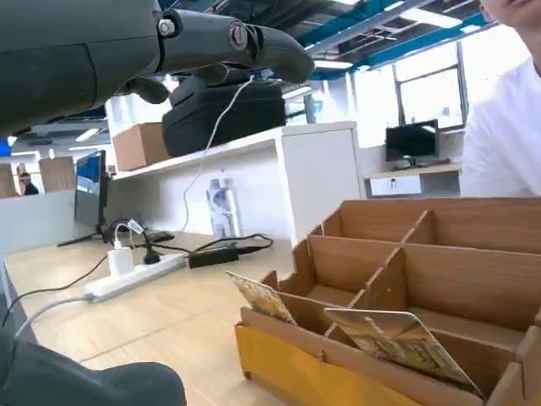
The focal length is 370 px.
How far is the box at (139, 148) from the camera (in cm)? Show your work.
Real size ≈ 11.4 cm
Edge pixels: (134, 127), (145, 166)
Apparent size = √((145 − 134)² + (166 − 127)²) = 41 px
Distance = focal length × real size / apparent size = 370 × 11.4 / 41 = 102.9 cm
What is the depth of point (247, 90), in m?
0.709
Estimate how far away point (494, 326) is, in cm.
24.3
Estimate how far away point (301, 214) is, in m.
0.608
